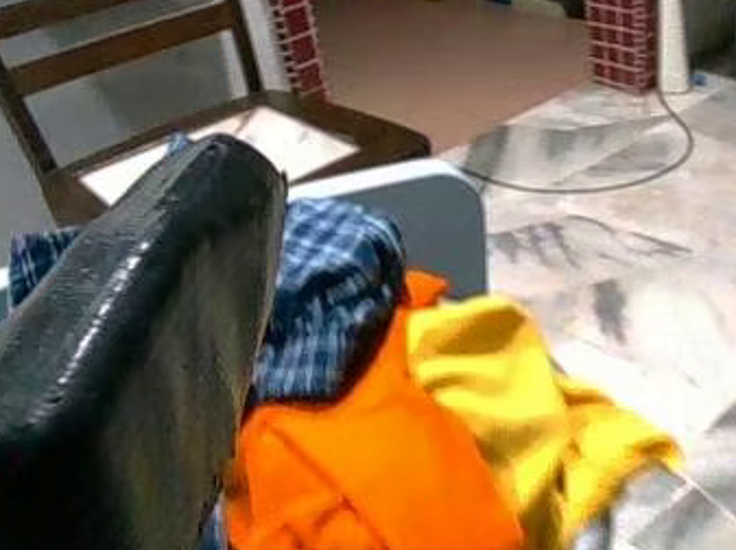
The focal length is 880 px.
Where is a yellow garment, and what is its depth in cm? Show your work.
Pixel: (560, 441)
Endpoints: (408, 350), (593, 518)
Apparent span = sqrt((593 - 408)**2 + (518 - 350)**2) = 250 px
Actual span ~ 12.2 cm
Depth = focal length * actual span / apparent span = 880 * 12.2 / 250 = 42.9 cm
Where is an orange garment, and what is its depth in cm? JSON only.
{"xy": [374, 533], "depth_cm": 38.4}
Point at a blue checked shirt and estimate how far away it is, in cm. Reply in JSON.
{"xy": [341, 249], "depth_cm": 46.5}
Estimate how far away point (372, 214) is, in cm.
48.2
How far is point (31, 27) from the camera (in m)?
1.16
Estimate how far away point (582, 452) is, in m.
0.44
